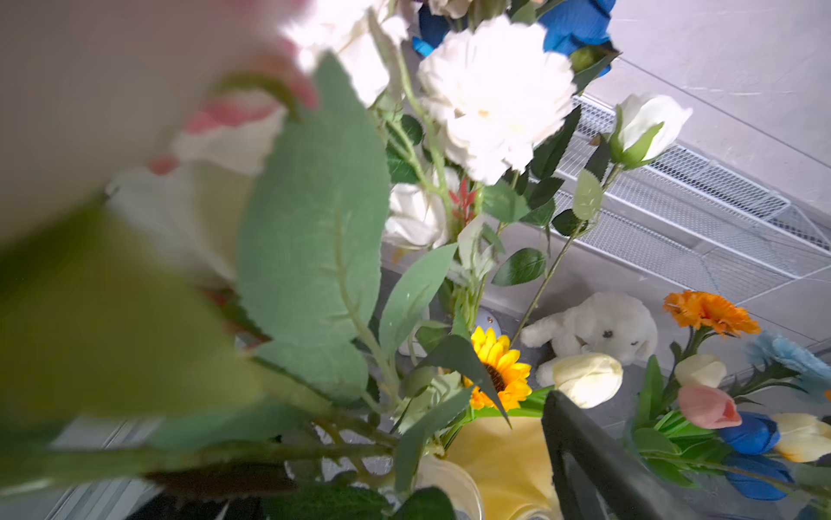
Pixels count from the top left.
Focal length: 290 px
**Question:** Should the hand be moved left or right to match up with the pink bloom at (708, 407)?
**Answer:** The answer is right.

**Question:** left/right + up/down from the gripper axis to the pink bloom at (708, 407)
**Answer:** It's 27.0 cm right and 15.5 cm down.

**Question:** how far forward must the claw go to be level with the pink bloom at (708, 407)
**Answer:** Looks like 11.4 cm.

